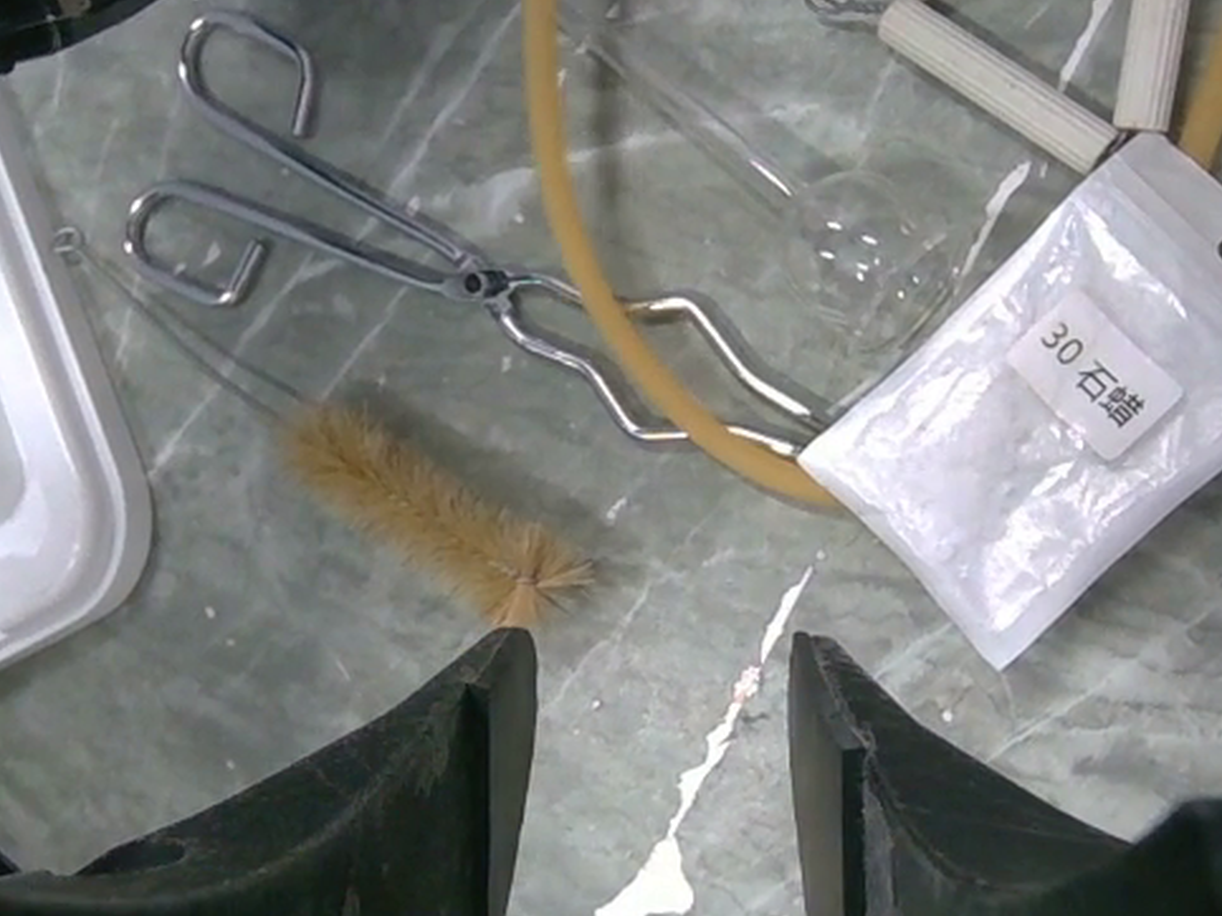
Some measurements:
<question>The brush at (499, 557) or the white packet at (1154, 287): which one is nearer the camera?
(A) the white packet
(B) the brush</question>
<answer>(A)</answer>
